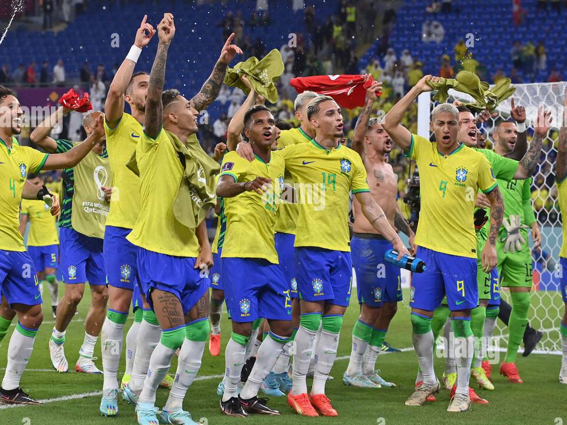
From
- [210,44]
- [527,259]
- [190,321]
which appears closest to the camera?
[190,321]

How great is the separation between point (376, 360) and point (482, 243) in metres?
1.87

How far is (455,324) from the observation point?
7.30 meters

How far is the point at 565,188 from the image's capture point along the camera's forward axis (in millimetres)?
9373

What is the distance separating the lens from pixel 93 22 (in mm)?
30363

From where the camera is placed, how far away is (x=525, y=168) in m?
8.68

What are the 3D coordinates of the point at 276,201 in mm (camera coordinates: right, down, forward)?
(-47, -78, 6936)

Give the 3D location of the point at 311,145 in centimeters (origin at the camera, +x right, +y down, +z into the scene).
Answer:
(21, -51, 713)

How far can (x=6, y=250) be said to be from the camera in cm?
677

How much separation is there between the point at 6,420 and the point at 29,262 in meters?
1.16

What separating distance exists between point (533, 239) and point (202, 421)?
15.9ft

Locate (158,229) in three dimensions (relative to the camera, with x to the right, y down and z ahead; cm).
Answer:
(-82, 11, 622)

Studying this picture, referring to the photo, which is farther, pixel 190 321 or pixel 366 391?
pixel 366 391

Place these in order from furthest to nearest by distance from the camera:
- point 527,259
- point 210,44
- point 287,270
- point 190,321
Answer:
1. point 210,44
2. point 527,259
3. point 287,270
4. point 190,321

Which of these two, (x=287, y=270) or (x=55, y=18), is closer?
(x=287, y=270)

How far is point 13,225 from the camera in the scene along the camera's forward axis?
6887mm

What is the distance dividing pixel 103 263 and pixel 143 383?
2.55 meters

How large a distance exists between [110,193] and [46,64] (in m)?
21.1

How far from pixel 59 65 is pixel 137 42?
71.1 feet

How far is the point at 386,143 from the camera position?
8.51 meters

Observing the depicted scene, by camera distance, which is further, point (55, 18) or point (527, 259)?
point (55, 18)

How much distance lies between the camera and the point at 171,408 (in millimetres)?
6292

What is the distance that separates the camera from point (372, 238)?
8.44m
